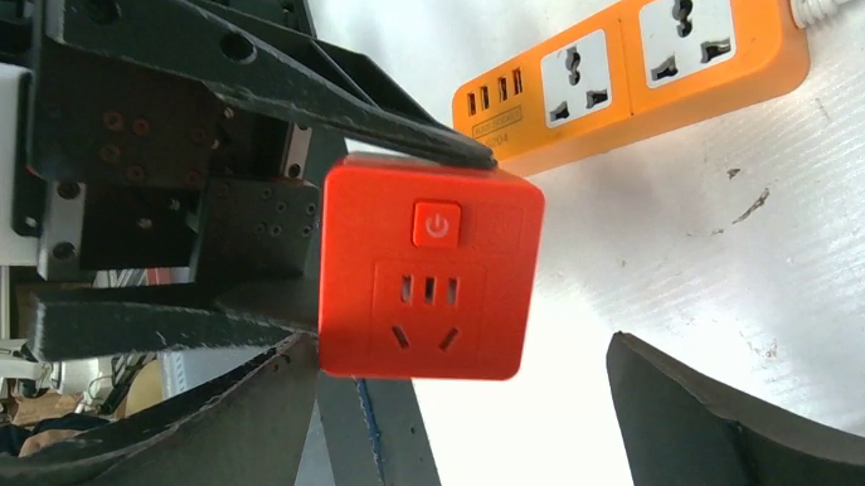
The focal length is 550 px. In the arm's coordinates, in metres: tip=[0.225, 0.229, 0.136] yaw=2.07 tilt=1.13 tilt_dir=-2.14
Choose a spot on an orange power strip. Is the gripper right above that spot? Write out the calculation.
Orange power strip: at (632, 76)
Going straight down, the gripper lands at: (473, 344)
Gap right in the picture ≈ 0.004 m
Gap up in the picture ≈ 0.101 m
Picture right, in the arm's axes = (cos(yaw), sin(yaw)) = (cos(2.07), sin(2.07)) = (-0.479, 0.878)
Picture up, in the arm's axes = (-sin(yaw), cos(yaw)) = (-0.878, -0.479)
Move = gap right × picture right + gap up × picture up = 0.004 × (-0.479, 0.878) + 0.101 × (-0.878, -0.479) = (-0.091, -0.045) m
Goal = tip + move = (0.225, 0.229) + (-0.091, -0.045) = (0.134, 0.184) m
Distance to move = √((-0.091)² + (-0.045)²) = 0.102 m
Lined up (within 0.02 m)? 0.102 ≥ 0.02, so no
